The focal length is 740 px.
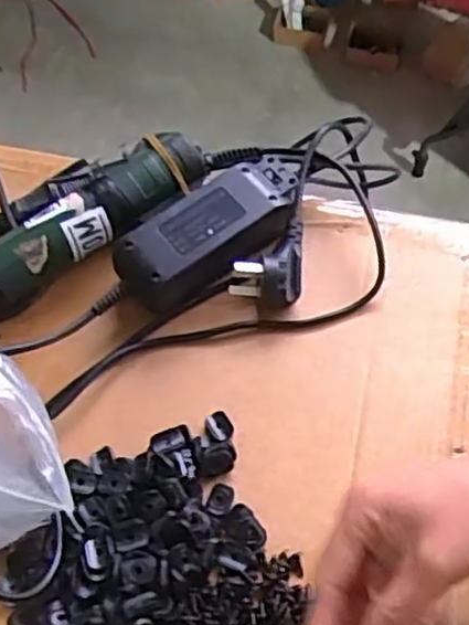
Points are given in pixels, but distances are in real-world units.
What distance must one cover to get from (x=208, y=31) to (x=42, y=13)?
39.9cm

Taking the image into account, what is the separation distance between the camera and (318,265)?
527 millimetres

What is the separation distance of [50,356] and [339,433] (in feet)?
0.647

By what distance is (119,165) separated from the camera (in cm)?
52.2

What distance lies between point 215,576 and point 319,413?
119 millimetres

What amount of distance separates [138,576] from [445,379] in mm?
226

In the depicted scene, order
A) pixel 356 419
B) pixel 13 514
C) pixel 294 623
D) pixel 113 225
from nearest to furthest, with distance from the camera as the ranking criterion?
1. pixel 13 514
2. pixel 294 623
3. pixel 356 419
4. pixel 113 225

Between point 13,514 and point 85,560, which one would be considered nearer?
point 13,514

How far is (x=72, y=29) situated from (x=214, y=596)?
1.713 meters

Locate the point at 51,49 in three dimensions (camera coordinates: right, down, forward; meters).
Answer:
(-0.436, -0.635, 1.851)

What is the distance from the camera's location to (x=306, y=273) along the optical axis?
521mm

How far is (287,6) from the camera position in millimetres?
1775

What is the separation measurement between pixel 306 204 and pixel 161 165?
0.109 m

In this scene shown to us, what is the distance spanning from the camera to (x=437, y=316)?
500 millimetres

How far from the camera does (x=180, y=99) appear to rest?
1778 millimetres

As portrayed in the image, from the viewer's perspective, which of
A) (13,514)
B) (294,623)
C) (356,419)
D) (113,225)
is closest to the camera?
(13,514)

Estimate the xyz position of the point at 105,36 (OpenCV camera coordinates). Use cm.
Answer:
(-29.8, -64.6, 178.8)

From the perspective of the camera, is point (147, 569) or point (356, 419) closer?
point (147, 569)

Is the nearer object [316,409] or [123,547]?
[123,547]

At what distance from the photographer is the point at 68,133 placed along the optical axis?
1.765m

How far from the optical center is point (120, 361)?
0.495 m

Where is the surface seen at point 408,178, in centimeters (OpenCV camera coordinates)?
(38.4, -29.4, 159.3)

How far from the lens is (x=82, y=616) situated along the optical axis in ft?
1.359
